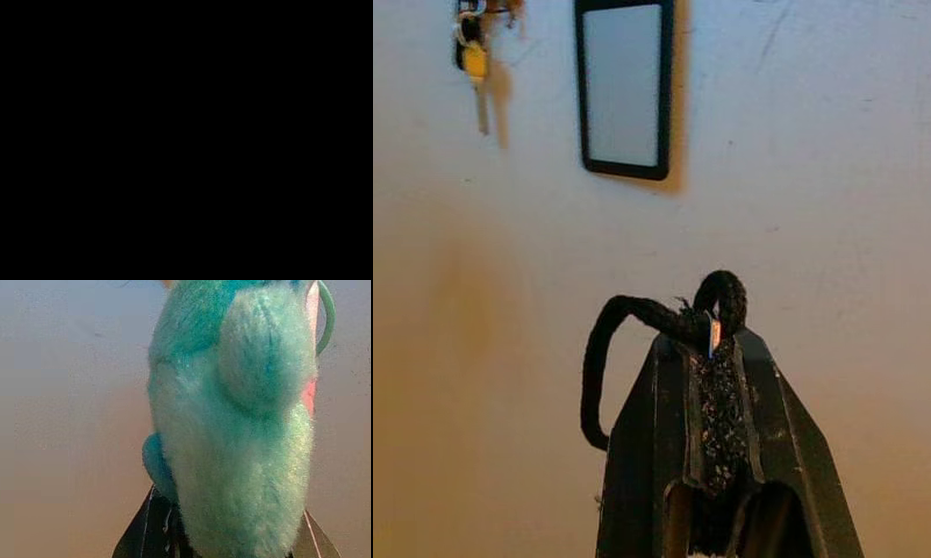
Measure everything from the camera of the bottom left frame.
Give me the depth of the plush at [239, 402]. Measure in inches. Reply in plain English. The camera is 2.3 inches from the plush at [239, 402].
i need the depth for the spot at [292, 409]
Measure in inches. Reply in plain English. It's roughly 2.4 inches from the lens.
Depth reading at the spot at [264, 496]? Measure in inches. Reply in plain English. Roughly 2.4 inches.
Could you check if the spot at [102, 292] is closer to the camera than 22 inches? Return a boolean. true
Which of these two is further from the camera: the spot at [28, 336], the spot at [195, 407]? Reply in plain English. The spot at [28, 336] sits farther back.
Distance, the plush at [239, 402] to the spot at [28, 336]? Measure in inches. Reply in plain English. Straight line: 9.7 inches.
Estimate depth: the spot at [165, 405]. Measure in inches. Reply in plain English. 2.6 inches from the camera.
